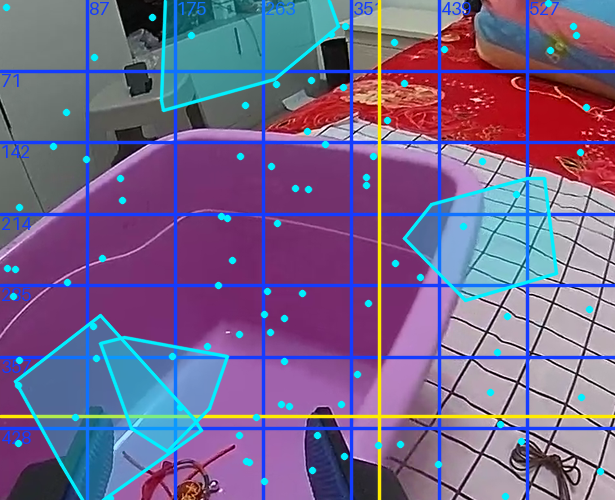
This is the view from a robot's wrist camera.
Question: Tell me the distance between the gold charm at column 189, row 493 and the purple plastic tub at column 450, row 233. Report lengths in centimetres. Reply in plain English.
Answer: I'd say 24.5 cm.

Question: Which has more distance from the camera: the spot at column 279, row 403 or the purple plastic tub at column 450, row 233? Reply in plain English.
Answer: The spot at column 279, row 403 is more distant.

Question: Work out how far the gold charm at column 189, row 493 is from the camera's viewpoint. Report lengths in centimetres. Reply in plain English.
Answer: About 31.4 cm from the camera.

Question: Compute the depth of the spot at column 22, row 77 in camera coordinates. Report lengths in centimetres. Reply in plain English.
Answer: Approximately 129.1 cm.

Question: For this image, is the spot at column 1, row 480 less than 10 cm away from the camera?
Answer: no

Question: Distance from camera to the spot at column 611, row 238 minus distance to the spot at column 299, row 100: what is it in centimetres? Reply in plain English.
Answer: -180.6 cm.

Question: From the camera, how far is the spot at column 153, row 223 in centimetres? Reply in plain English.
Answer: Close to 37.4 cm.

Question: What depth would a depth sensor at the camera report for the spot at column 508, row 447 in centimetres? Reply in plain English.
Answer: It's about 33.7 cm away.

